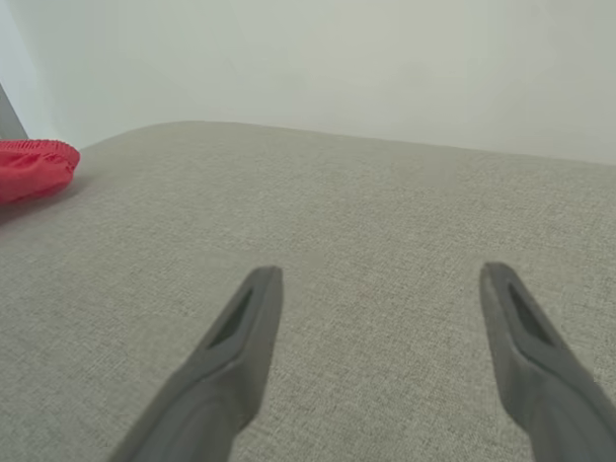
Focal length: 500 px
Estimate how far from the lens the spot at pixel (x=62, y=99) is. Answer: Depth: 108.4 cm.
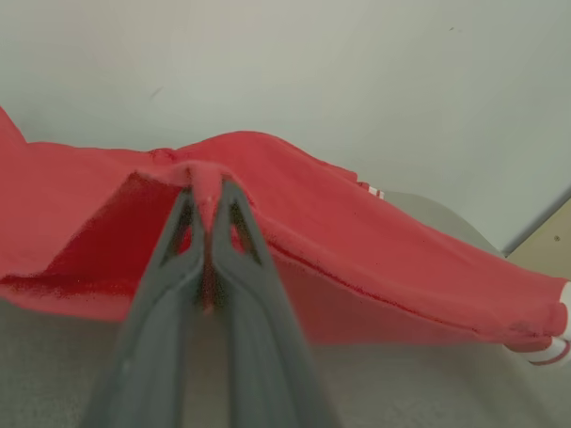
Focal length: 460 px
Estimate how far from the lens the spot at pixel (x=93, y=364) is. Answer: Depth: 22.1 cm.
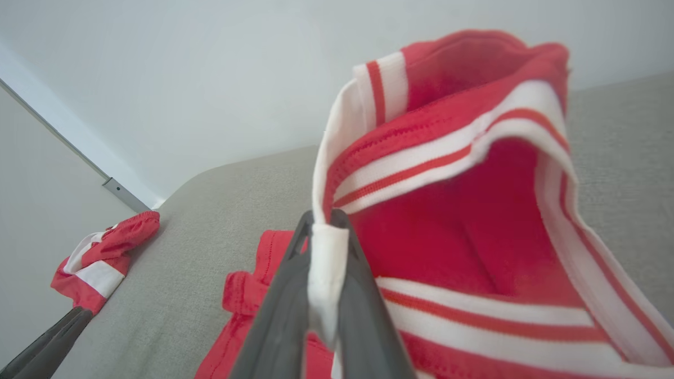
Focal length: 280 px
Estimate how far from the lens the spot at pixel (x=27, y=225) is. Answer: Depth: 79.8 cm.
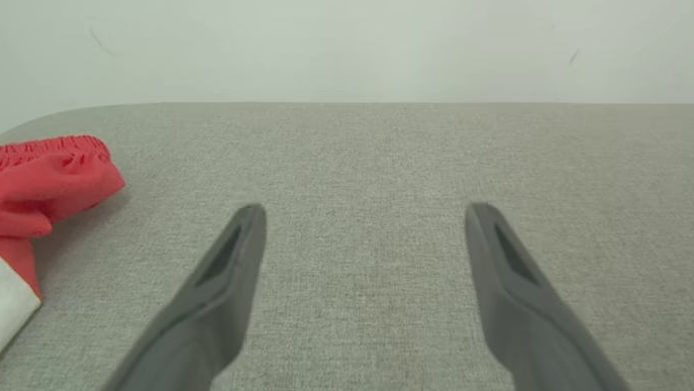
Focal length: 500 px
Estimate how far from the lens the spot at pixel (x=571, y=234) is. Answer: Depth: 26.7 cm.
